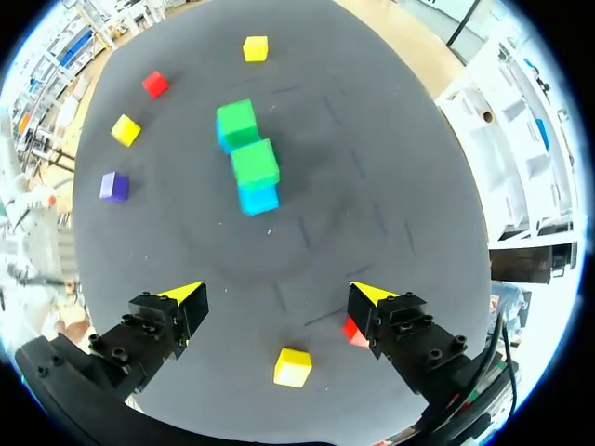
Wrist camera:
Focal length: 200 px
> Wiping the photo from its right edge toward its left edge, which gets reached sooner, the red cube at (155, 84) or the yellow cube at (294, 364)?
the yellow cube
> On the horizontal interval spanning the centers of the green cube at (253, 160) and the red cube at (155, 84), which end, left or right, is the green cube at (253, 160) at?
right
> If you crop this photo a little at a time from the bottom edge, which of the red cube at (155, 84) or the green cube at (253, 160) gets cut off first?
the green cube
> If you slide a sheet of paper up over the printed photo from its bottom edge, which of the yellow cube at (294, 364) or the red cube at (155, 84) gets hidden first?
the yellow cube
